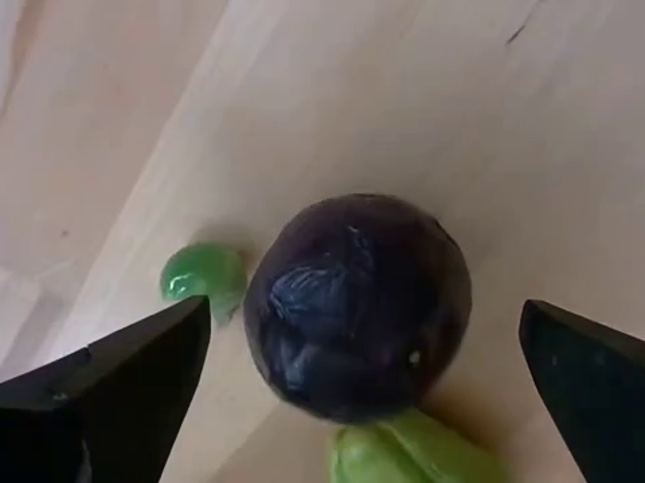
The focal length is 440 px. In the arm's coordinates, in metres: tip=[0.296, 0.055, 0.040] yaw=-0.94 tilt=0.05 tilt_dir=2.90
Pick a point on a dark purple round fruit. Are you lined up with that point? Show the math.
Dark purple round fruit: pixel (358, 309)
Spot straight below the gripper: (354, 321)
Error right in the picture ≈ 0.001 m
Error up in the picture ≈ 0.006 m
Picture right, in the arm's axes = (cos(yaw), sin(yaw)) = (cos(-0.94), sin(-0.94)) = (0.590, -0.808)
Picture up, in the arm's axes = (-sin(yaw), cos(yaw)) = (0.808, 0.590)
Move = error right × picture right + error up × picture up = 0.001 × (0.590, -0.808) + 0.006 × (0.808, 0.590) = (0.005, 0.003) m
Target = tip + move = (0.296, 0.055) + (0.005, 0.003) = (0.301, 0.058) m
Distance to move = √(0.005² + 0.003²) = 0.006 m
Lined up (within 0.02 m)? 0.006 < 0.02, so yes
